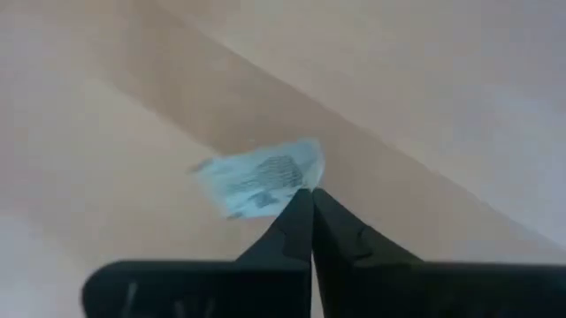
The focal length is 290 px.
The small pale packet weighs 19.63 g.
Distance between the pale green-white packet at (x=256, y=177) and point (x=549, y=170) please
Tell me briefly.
They're about 12.2 centimeters apart.
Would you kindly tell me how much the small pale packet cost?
I'm sorry, I can't tell its price from the photo.
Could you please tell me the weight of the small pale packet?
19.63 g
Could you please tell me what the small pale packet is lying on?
A beige surface
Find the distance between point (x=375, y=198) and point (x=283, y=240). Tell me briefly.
approx 7.2 centimeters
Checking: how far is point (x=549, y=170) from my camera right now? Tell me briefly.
11.6 centimeters.
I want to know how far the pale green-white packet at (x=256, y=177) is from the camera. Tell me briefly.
It's about 13.3 centimeters away.
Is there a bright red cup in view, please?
No
